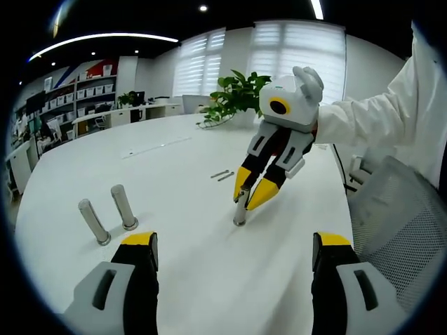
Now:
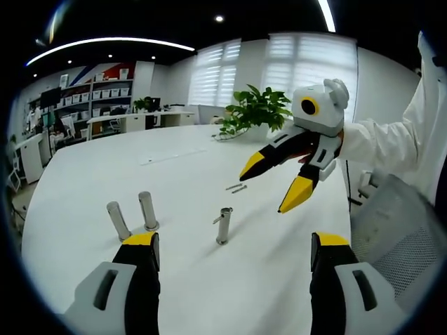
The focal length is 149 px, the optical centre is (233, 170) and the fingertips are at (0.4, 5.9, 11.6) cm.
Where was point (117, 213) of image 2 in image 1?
[90, 212]
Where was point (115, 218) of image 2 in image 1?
[88, 218]
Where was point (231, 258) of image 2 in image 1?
[223, 249]
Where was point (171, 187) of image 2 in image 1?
[152, 179]
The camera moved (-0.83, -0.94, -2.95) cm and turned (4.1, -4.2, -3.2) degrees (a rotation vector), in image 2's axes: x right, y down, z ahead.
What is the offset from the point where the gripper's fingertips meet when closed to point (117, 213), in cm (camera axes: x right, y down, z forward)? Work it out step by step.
In image 1: (90, 212)
Lens distortion: too large to triangulate
Depth by eye ≈ 14.9 cm
Right of the camera ≈ -15.5 cm
Down from the camera ≈ 5.8 cm
From the fingertips = (right, down, depth) - fingertips = (-15.5, 5.8, 14.9) - (0.4, 5.9, 11.6) = (-15.9, -0.1, 3.3) cm
If I closed now, would that point be between the fingertips? no
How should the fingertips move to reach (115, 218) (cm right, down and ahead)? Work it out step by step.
In image 1: (88, 218)
Lens distortion: too large to triangulate
Depth by eye ≈ 14.6 cm
Right of the camera ≈ -15.8 cm
Down from the camera ≈ 6.5 cm
From the fingertips = (right, down, depth) - fingertips = (-15.8, 6.5, 14.6) - (0.4, 5.9, 11.6) = (-16.2, 0.6, 3.0) cm
If I closed now, would that point be between the fingertips? no
